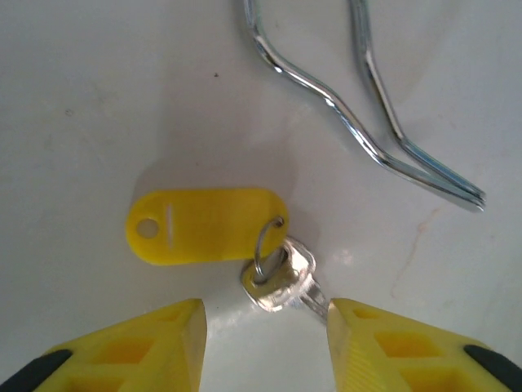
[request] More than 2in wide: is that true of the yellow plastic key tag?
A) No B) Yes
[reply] A) No
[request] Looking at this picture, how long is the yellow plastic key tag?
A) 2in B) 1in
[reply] A) 2in
